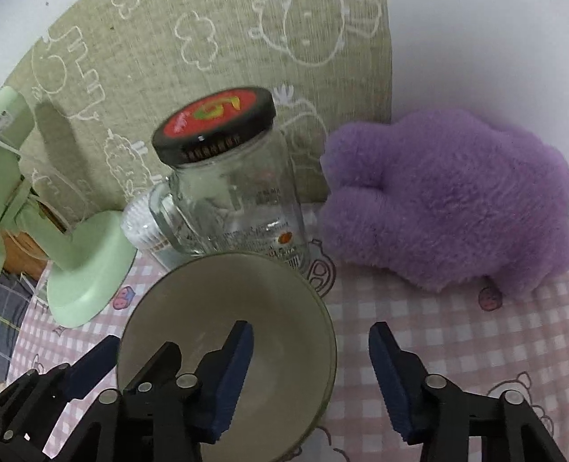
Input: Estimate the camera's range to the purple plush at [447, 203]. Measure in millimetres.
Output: around 152 millimetres
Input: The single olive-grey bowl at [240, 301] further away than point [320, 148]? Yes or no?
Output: no
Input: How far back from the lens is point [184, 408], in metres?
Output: around 0.065 metres
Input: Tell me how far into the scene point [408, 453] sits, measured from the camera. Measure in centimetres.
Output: around 11.6 centimetres
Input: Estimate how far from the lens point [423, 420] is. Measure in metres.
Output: around 0.056 metres
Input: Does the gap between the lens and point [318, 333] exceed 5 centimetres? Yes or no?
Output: yes
